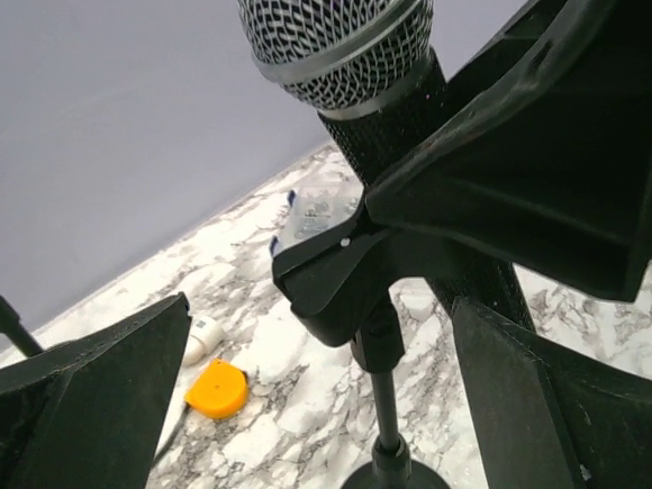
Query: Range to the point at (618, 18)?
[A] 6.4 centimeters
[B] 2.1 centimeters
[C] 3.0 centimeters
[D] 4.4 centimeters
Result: A
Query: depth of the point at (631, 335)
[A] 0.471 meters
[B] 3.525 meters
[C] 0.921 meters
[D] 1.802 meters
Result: A
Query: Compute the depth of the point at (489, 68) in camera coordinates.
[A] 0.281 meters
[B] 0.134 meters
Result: B
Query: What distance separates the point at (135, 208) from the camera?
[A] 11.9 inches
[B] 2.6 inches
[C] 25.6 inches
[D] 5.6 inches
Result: C
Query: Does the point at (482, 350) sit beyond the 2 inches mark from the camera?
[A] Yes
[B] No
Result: A
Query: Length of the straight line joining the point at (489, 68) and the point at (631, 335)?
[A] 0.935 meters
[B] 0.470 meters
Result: B
